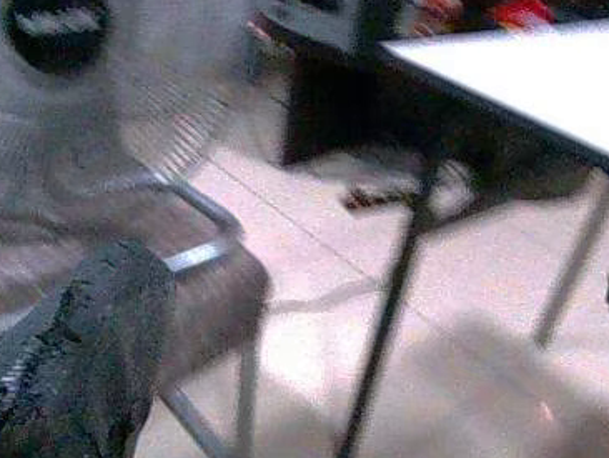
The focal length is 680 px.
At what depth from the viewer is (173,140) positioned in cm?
74.5

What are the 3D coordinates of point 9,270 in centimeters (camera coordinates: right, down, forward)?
(-30.3, 4.2, 71.3)

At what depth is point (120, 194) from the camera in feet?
2.48

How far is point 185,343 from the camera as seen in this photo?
77.3 cm

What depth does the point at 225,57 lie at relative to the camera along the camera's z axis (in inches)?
28.18

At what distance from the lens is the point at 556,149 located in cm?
56.8

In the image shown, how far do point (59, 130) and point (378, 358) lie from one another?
1.548 feet

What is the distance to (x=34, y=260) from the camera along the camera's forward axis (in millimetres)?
727

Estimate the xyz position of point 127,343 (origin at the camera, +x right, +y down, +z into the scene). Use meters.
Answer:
(-0.021, 0.014, 0.082)

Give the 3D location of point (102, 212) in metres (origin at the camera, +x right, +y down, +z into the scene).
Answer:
(-0.224, -0.019, 0.764)

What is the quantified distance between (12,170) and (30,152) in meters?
0.03

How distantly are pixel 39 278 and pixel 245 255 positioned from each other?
0.23 m

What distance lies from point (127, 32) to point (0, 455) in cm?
61.9

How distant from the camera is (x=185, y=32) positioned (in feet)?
2.14

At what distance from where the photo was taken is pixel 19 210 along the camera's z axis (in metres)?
0.73

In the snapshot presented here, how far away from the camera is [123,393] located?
8.0cm

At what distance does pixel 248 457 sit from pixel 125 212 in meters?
0.44
